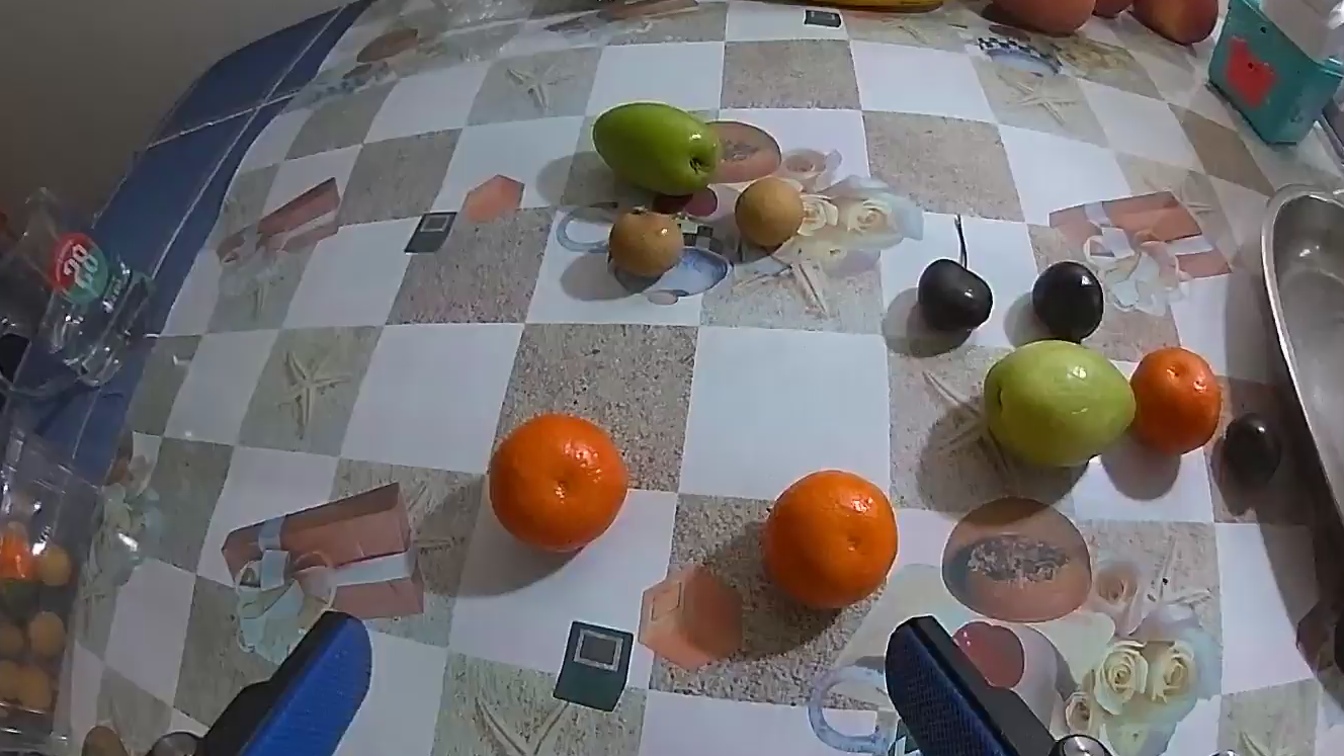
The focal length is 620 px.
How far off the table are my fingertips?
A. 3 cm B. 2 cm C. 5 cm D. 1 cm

C

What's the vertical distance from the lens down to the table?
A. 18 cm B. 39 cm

A

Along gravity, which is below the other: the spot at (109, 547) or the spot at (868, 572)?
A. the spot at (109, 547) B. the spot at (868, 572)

A

